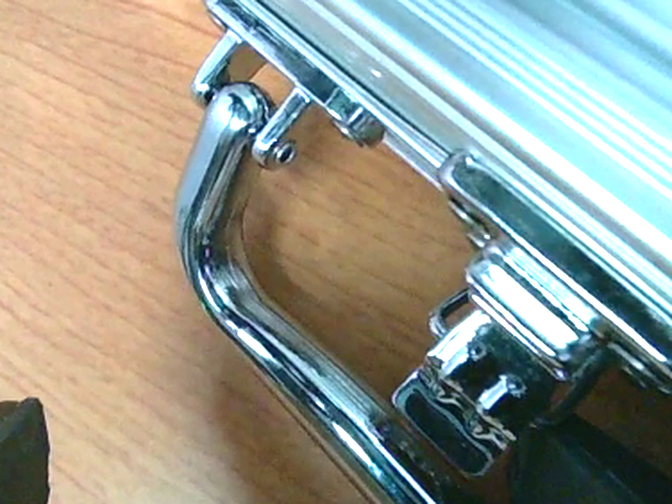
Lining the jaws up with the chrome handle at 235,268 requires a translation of 1 centimeter to the left and 1 centimeter up.
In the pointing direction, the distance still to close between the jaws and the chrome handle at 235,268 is 3 centimeters.
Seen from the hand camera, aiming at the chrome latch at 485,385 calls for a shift up.
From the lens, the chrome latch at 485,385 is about 8 centimeters away.
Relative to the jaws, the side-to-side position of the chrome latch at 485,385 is 2 centimeters to the right.
